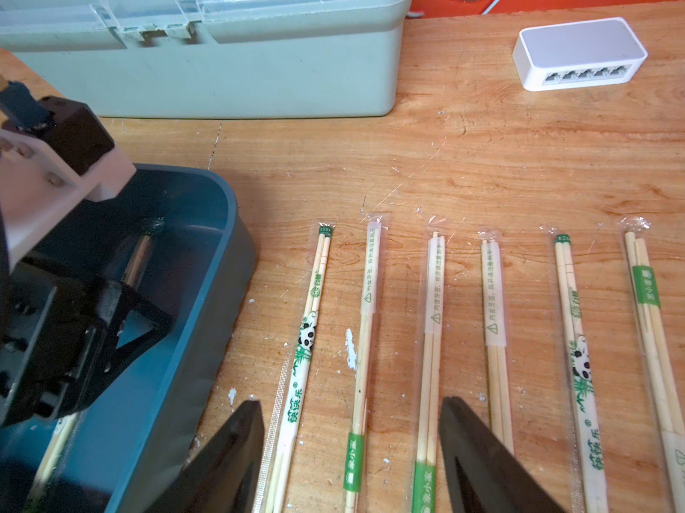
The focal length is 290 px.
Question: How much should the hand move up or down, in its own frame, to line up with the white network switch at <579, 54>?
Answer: Up 0.123m.

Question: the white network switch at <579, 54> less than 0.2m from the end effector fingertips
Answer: No.

